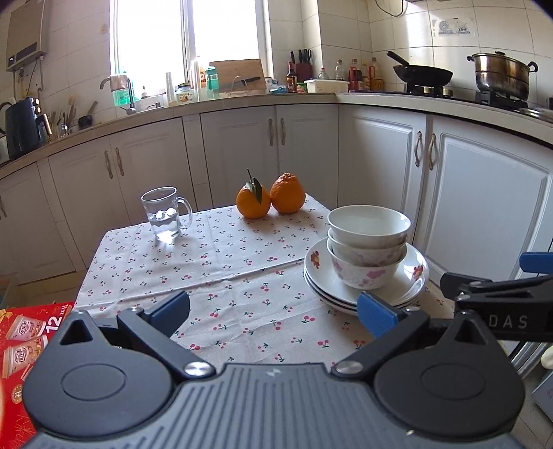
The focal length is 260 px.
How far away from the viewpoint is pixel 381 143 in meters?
1.048

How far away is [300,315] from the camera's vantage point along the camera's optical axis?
1.065ft

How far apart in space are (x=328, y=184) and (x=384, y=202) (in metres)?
0.423

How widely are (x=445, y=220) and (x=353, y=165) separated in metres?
0.624

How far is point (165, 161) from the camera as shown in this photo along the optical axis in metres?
1.117

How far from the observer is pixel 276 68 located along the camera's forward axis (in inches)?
58.89

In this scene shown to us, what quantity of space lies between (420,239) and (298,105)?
879 mm

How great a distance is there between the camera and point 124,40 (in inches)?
44.56

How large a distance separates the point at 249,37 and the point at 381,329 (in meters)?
1.933

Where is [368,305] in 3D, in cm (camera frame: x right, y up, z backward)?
(4.9, -3.8, -12.5)

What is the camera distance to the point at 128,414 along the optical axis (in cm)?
3.5

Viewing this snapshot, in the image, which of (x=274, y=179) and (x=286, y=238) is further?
(x=274, y=179)

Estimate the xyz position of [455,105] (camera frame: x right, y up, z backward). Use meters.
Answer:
(0.576, 0.405, -0.593)

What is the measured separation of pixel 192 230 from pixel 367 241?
39.6cm

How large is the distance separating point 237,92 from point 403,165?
1.065 m

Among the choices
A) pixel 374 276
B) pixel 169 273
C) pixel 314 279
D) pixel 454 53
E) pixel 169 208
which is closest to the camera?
pixel 374 276

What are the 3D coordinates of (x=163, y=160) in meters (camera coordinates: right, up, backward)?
(-0.524, 0.344, -1.114)

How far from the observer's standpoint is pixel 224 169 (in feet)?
4.082

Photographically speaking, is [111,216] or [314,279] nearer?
[314,279]

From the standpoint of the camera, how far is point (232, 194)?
1.318 meters

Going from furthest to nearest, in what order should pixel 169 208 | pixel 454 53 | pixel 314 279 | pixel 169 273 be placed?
pixel 454 53 → pixel 169 208 → pixel 169 273 → pixel 314 279

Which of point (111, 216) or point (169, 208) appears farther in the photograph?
point (111, 216)

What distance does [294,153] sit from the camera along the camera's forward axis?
4.357 feet
